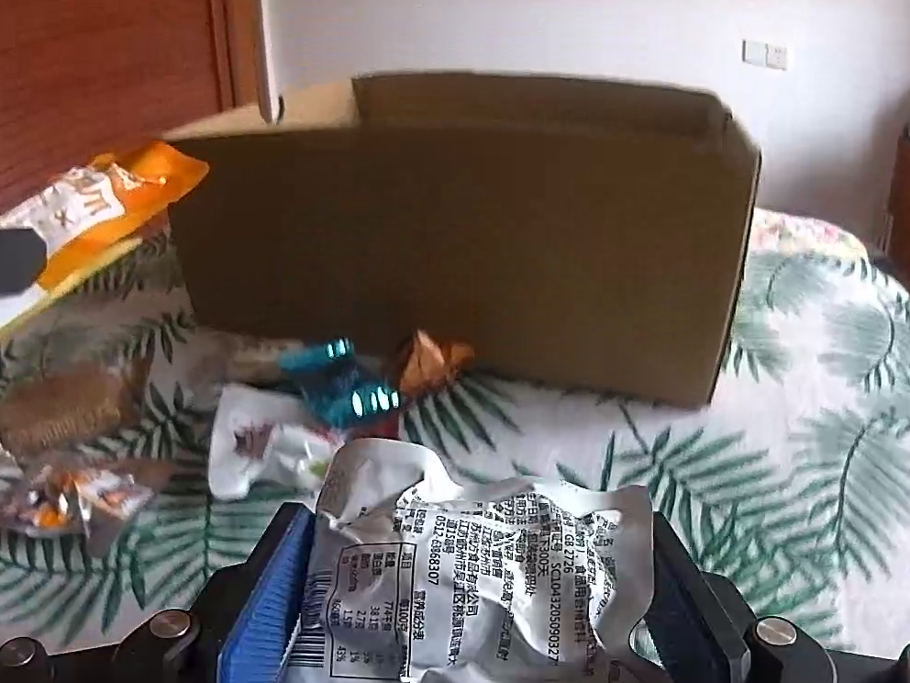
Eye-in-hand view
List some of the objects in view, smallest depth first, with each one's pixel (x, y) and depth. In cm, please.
1. brown cardboard box: [588, 234]; 21.9 cm
2. white candy packet: [257, 434]; 22.3 cm
3. orange candy wrapper: [427, 365]; 24.4 cm

